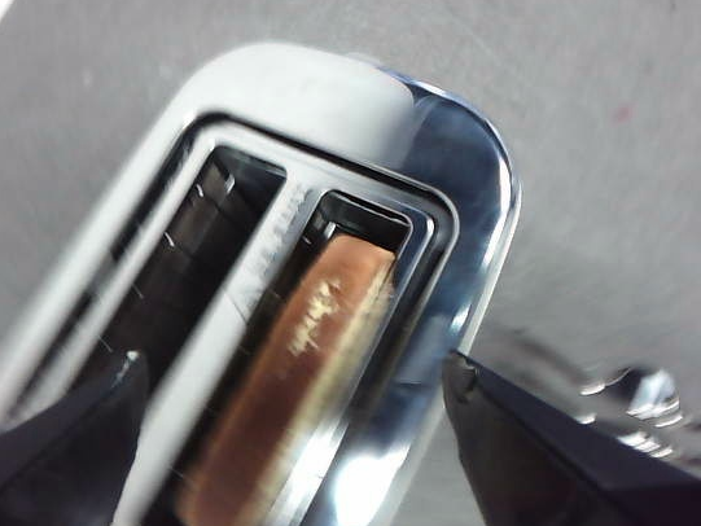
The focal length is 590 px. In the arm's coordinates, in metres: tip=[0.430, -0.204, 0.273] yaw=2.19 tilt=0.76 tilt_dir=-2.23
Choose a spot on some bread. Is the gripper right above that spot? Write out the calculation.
Bread: at (321, 331)
Going straight down, the gripper lands at: (322, 387)
Error right in the image ≈ 0.001 m
Error up in the image ≈ 0.015 m
Image right, in the arm's axes = (cos(yaw), sin(yaw)) = (cos(2.19), sin(2.19)) = (-0.580, 0.814)
Image up, in the arm's axes = (-sin(yaw), cos(yaw)) = (-0.814, -0.580)
Move = error right · image right + error up · image up = 0.001 · (-0.580, 0.814) + 0.015 · (-0.814, -0.580) = (-0.013, -0.008) m
Target = tip + move = (0.430, -0.204) + (-0.013, -0.008) = (0.417, -0.212) m
Length of the move = √((-0.013)² + (-0.008)²) = 0.015 m
Lined up (within 0.02 m)? 0.015 < 0.02, so yes
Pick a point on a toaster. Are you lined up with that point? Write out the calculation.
Toaster: at (288, 148)
Going straight down, the gripper lands at: (322, 387)
Error right in the image ≈ -0.023 m
Error up in the image ≈ 0.102 m
Image right, in the arm's axes = (cos(yaw), sin(yaw)) = (cos(2.19), sin(2.19)) = (-0.580, 0.814)
Image up, in the arm's axes = (-sin(yaw), cos(yaw)) = (-0.814, -0.580)
Move = error right · image right + error up · image up = -0.023 · (-0.580, 0.814) + 0.102 · (-0.814, -0.580) = (-0.070, -0.078) m
Target = tip + move = (0.430, -0.204) + (-0.070, -0.078) = (0.360, -0.282) m
Length of the move = √((-0.070)² + (-0.078)²) = 0.105 m
Lined up (within 0.02 m)? 0.105 ≥ 0.02, so no
